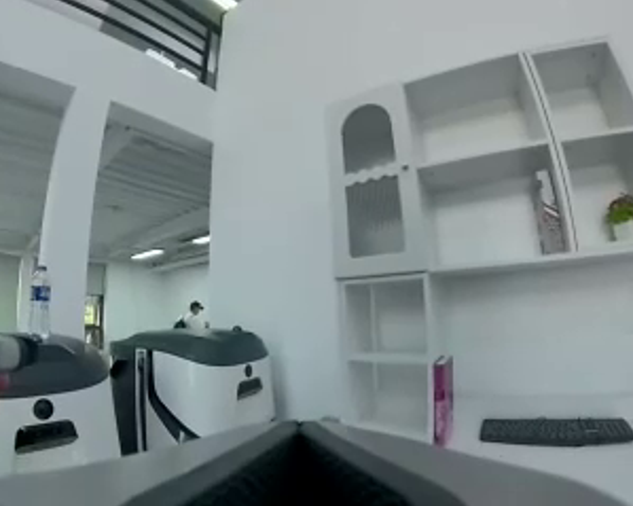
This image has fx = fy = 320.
**Along the viewing direction, how far away is point (496, 337) in cm? Digits only.**
106.0

**Point (216, 312) or point (418, 407), farther from camera?**
point (216, 312)

**Range to point (454, 77) in cm? Digits only.**
102.2

**Check if point (236, 242) is closer to camera than point (517, 439).**
No

**What is the distance between the camera and point (479, 301) in cm? Digits only.**
111.6

**Distance between point (418, 407) and point (236, 242) please
(in cm) Digits only.**
138.7

